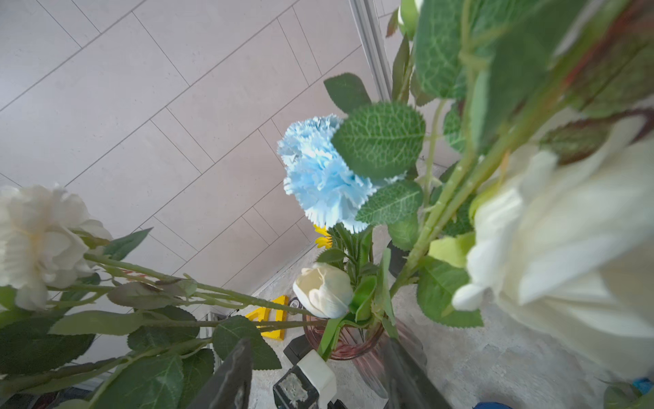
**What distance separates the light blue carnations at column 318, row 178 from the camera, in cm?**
12 cm

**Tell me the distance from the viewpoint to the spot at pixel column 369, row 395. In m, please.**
0.37 m

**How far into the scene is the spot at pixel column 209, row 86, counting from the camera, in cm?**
46 cm

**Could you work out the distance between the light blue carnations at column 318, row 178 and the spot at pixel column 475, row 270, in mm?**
78 mm

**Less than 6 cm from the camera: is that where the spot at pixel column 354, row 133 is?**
no

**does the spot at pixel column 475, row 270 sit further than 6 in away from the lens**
no

